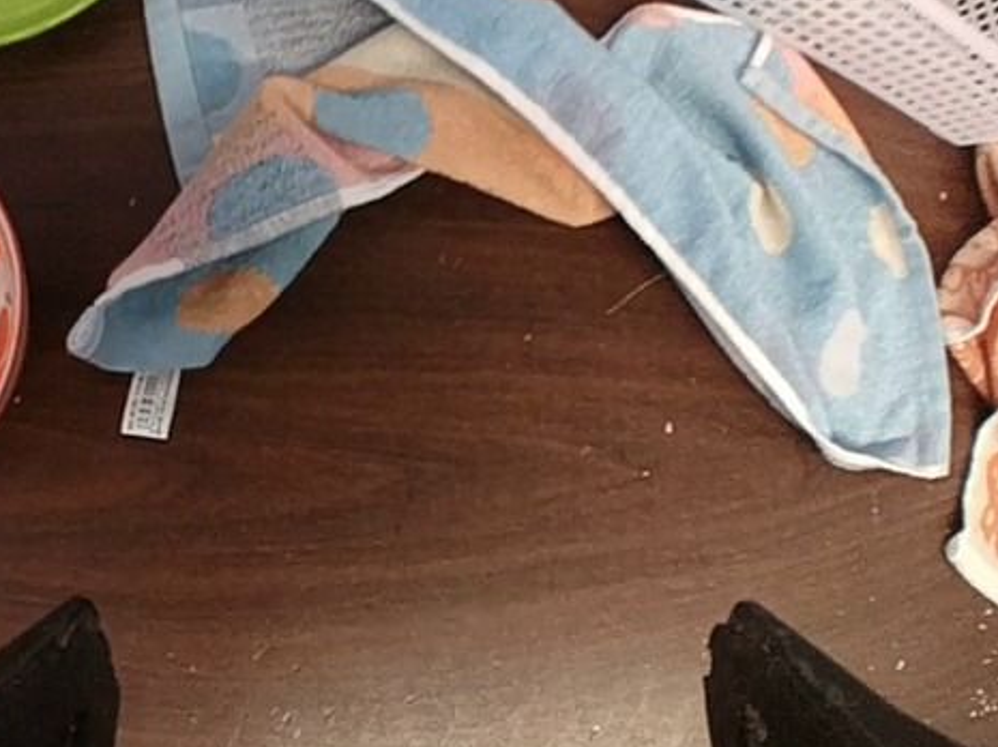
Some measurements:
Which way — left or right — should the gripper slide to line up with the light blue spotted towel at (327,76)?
left
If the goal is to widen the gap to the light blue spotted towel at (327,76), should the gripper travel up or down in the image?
down
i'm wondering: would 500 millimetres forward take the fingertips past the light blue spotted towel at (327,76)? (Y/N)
Y
